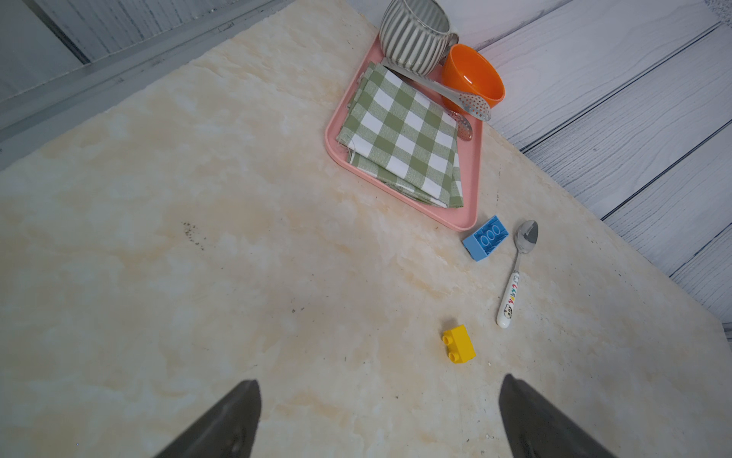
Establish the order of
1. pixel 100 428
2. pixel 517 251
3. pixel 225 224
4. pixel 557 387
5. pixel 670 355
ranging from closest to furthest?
pixel 100 428
pixel 225 224
pixel 557 387
pixel 517 251
pixel 670 355

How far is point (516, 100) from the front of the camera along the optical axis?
48.0 cm

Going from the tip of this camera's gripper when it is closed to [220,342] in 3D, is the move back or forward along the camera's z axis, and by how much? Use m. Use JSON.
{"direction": "forward", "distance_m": 0.095}

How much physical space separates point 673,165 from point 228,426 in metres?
0.731

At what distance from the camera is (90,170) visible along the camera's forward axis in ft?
0.641

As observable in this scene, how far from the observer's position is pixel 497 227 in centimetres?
34.8

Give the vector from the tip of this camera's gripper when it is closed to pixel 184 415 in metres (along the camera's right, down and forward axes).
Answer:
(-0.125, 0.055, 0.072)

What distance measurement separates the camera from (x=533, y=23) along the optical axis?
411 mm

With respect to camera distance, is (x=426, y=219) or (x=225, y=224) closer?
(x=225, y=224)

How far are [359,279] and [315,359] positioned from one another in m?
0.079

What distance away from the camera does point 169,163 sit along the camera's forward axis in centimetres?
22.1

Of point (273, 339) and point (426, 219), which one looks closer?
point (273, 339)

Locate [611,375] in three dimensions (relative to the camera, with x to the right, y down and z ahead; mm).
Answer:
(347, 181, 375)

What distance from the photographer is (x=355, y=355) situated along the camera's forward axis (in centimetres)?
22.9

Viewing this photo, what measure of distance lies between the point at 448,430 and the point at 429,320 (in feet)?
0.308

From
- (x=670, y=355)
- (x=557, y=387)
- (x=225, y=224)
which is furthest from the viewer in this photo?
(x=670, y=355)

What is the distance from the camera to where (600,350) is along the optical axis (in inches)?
15.13

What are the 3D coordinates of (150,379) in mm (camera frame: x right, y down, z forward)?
(-146, 83, 167)

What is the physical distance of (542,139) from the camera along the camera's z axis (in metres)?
0.510

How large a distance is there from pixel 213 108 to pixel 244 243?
14.0 centimetres

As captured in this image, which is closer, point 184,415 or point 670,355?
point 184,415

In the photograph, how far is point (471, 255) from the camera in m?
0.332

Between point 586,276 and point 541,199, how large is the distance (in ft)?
0.475

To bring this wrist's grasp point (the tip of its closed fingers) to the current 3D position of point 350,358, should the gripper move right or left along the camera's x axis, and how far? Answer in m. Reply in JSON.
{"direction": "left", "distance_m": 0.021}

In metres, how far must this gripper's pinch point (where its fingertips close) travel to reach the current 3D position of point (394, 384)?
0.157

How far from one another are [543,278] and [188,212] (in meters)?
0.451

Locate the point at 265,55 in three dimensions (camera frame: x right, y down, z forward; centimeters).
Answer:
(-13.3, -21.3, 31.1)
